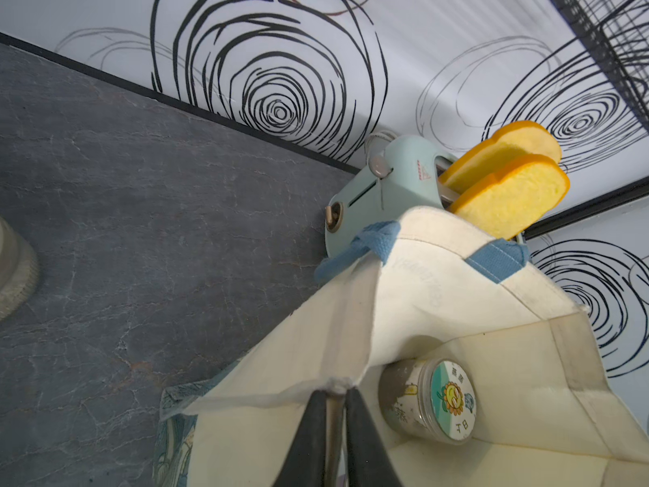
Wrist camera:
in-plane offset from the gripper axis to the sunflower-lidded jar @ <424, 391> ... Right 10.0 cm, down 18.3 cm
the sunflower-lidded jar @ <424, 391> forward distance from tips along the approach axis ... 14.0 cm
